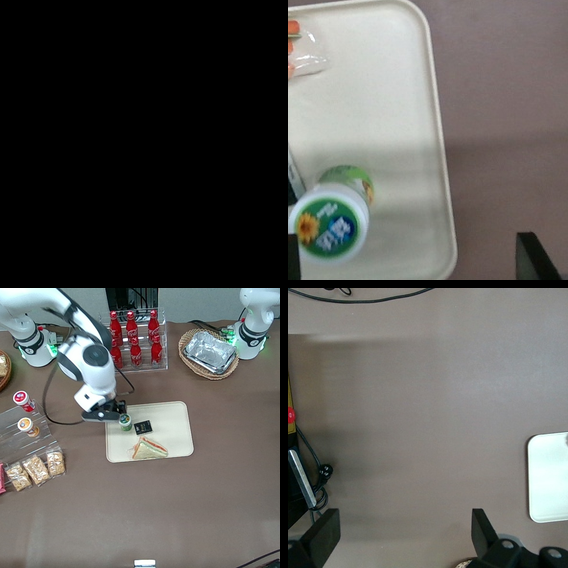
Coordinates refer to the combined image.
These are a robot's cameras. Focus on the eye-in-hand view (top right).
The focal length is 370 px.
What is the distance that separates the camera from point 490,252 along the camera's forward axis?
1.200 feet

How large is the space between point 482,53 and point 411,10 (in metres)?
0.075

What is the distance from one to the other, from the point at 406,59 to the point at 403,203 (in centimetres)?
13.2

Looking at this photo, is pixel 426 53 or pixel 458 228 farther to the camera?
pixel 458 228

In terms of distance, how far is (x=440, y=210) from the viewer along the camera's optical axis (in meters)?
0.353

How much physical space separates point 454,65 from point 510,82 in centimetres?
5.5

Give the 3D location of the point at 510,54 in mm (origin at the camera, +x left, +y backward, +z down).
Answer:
(-76, -334, -79)

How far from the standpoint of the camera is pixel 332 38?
0.320 m

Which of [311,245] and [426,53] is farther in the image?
[426,53]

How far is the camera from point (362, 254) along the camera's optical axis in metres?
0.355

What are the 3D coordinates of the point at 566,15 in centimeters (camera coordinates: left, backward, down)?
(-12.8, -33.0, -11.5)

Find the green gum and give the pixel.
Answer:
[329, 219]

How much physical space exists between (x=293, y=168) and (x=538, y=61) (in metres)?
0.240

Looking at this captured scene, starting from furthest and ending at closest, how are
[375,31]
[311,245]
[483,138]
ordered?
[483,138] → [375,31] → [311,245]

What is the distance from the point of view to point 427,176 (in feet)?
1.137

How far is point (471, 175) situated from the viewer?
0.351 metres

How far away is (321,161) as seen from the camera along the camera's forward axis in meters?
0.339

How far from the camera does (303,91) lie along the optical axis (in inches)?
12.86
